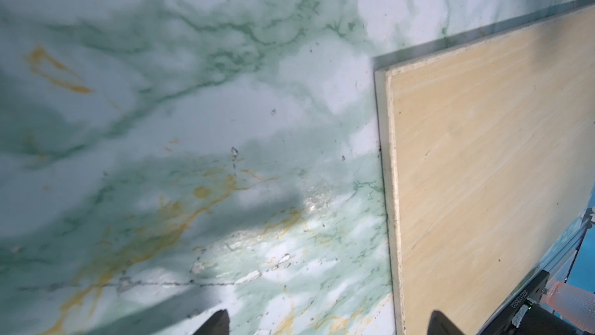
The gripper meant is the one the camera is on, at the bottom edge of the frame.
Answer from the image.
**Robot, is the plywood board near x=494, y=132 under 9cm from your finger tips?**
No

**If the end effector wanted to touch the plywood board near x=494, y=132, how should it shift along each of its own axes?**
Right by 12.5cm, then up by 4.1cm, then forward by 11.4cm

